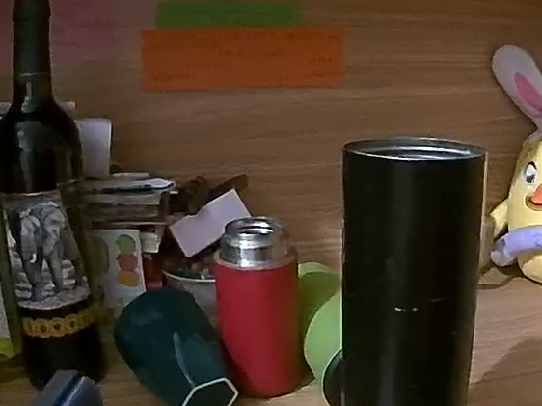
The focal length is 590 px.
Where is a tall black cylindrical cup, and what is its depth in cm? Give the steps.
Position in the image: (409, 338)
Opposite edges: (342, 335), (473, 340)
Apparent span = √((473 - 342)² + (340 - 335)²) = 131 px
Actual span ≈ 6.0 cm
Distance = focal length · actual span / apparent span = 590 · 6.0 / 131 = 27.0 cm
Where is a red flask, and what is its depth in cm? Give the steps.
Position in the image: (259, 309)
Opposite edges: (216, 311), (299, 305)
Apparent span = √((299 - 216)² + (311 - 305)²) = 83 px
Actual span ≈ 6.0 cm
Distance = focal length · actual span / apparent span = 590 · 6.0 / 83 = 42.7 cm
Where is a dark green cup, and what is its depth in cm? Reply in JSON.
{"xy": [177, 357], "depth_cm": 38.8}
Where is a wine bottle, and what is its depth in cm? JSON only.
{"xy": [42, 212], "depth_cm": 37.5}
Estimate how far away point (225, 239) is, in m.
0.411
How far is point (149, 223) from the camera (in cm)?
48.5
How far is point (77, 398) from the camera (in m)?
0.095
